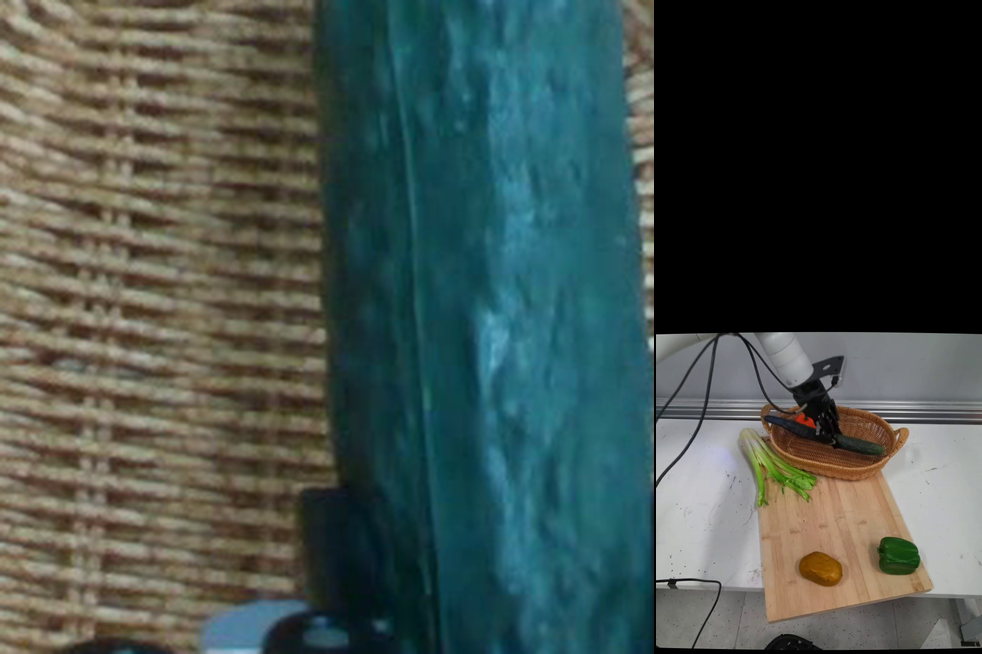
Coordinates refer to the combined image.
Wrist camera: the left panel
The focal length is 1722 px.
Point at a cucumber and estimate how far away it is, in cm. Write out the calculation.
Location: (487, 246)
Endpoints: (326, 245), (637, 224)
Size in the image = √((637 − 326)² + (245 − 224)²) = 312 px
True size ≈ 3.0 cm
Depth = focal length × true size ÷ size in the image = 1722 × 3.0 ÷ 312 = 16.6 cm
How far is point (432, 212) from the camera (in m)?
0.161
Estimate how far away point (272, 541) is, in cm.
28.0
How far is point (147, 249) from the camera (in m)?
0.292
